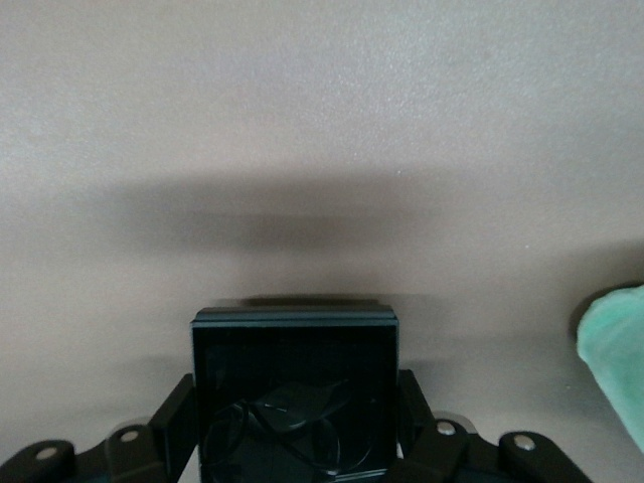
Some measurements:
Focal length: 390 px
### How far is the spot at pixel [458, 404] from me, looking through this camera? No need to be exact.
159 millimetres or so.

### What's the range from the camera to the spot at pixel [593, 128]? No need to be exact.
Approximately 130 millimetres.

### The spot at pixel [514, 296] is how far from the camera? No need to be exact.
The depth is 146 millimetres.

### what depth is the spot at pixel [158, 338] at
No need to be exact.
Estimated at 163 millimetres.

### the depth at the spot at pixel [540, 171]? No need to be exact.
About 135 millimetres from the camera.

